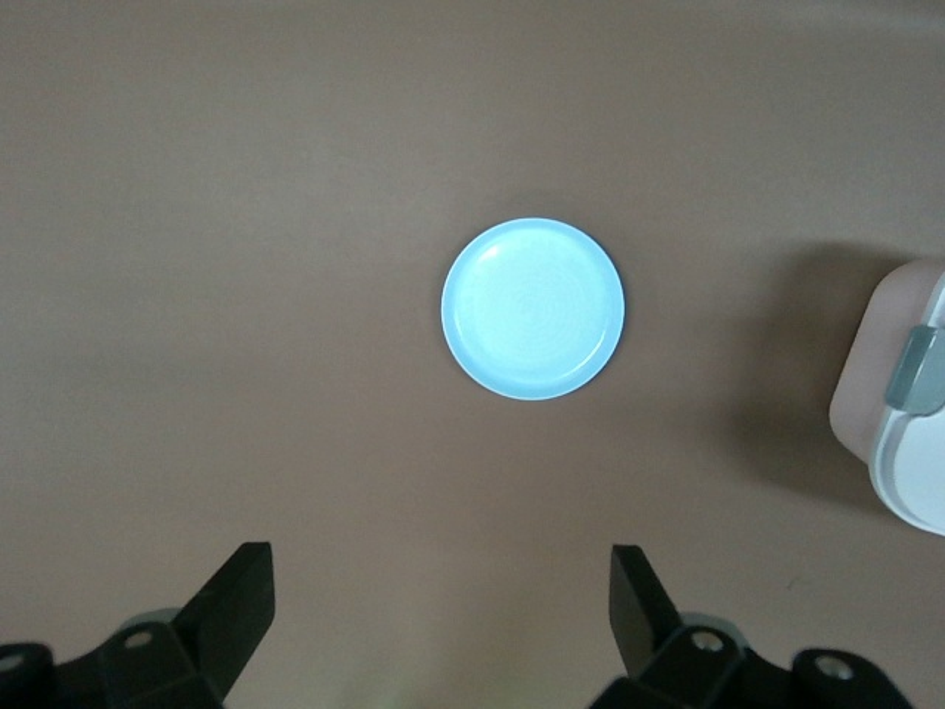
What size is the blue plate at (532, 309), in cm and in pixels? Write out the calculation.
True size ≈ 18.9 cm
Edges: (440, 308), (625, 308)
Size in pixels = 625 - 440 = 185 px
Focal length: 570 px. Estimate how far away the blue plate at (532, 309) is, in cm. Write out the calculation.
Depth = focal length × true size / size in pixels = 570 × 18.9 / 185 = 58.2 cm
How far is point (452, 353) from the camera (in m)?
0.62
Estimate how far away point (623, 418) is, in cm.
61.3
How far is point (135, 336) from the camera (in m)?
0.67
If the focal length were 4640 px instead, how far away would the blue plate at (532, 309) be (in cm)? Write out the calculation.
Depth = focal length × true size / size in pixels = 4640 × 18.9 / 185 = 474.0 cm
